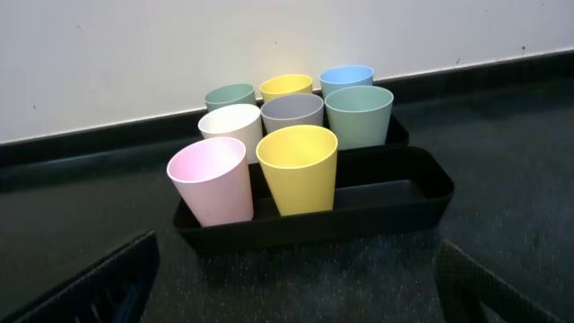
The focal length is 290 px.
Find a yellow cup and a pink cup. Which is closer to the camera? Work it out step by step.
Yellow cup: pixel (298, 148), depth ~ 29.8 cm
Pink cup: pixel (216, 207), depth ~ 26.6 cm
Depths: 26.6 < 29.8
Answer: pink cup
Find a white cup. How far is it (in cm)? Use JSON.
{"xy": [231, 121], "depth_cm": 35.7}
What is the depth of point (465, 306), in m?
0.074
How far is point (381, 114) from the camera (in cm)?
30.7
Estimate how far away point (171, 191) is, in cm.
38.7
